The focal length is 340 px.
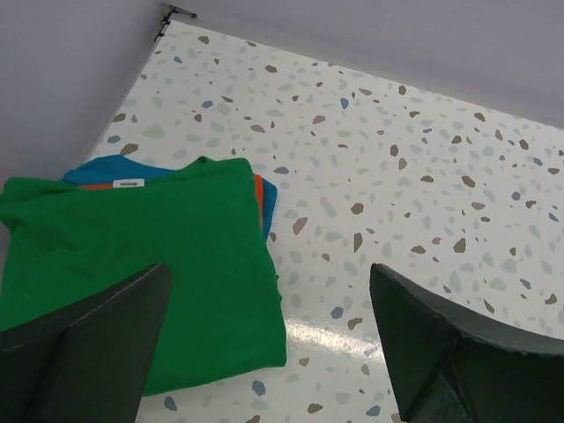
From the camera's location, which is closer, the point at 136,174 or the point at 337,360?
the point at 337,360

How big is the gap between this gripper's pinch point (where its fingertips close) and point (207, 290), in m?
0.18

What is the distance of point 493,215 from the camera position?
46.3 centimetres

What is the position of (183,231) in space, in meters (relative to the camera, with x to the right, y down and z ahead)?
(-0.099, 0.016, 0.326)

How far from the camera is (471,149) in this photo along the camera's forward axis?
0.51 metres

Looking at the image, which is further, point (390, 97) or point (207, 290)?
point (390, 97)

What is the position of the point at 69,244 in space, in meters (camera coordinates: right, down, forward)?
(-0.193, 0.027, 0.300)

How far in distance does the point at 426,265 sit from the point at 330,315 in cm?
13.7

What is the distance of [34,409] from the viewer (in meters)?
0.07

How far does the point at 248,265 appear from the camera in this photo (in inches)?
13.03

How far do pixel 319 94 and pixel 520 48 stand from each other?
0.29 meters

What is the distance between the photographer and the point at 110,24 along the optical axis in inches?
17.42

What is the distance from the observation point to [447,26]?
484mm

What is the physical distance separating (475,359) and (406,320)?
0.04 metres

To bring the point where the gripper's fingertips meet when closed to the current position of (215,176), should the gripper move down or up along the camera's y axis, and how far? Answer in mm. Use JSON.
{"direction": "up", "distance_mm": 65}

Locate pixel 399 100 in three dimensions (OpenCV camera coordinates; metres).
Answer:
(0.173, -0.177, 0.528)

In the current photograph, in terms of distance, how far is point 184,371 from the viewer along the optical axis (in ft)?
0.95

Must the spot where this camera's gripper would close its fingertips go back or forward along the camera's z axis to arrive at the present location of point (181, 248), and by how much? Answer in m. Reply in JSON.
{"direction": "forward", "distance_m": 0.173}

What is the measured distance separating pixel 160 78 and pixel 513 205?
529 mm

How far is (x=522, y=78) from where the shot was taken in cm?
52.5

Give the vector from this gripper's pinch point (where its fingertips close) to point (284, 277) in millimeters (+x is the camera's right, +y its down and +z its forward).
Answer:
(4, 48, 247)

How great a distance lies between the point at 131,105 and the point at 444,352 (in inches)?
19.43

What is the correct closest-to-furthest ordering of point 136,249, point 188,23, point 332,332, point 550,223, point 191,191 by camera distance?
point 136,249
point 191,191
point 332,332
point 550,223
point 188,23

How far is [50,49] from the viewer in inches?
14.14

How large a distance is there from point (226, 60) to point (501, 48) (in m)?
0.40

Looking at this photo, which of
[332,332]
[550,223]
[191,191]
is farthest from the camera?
[550,223]
